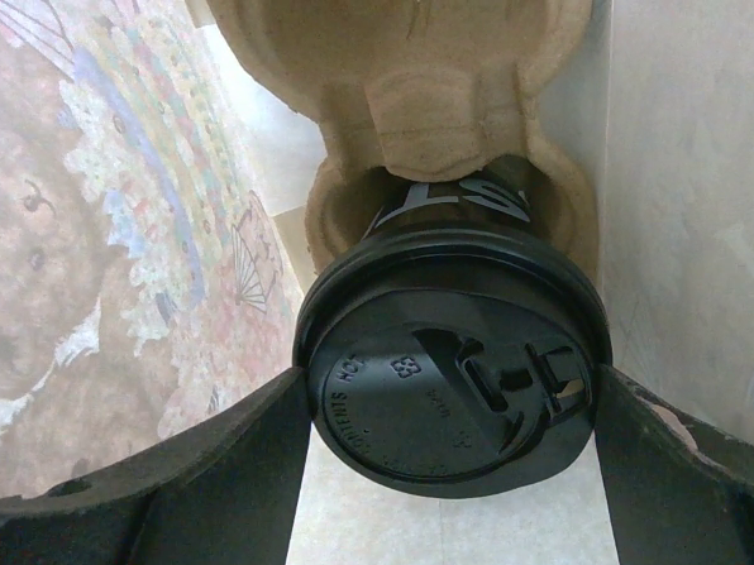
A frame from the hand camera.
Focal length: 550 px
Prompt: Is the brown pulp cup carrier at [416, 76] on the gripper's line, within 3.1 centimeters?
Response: Nope

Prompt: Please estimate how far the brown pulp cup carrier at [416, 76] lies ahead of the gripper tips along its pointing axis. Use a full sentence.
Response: Along where the gripper points, the separation between its tips and the brown pulp cup carrier at [416, 76] is 0.078 meters.

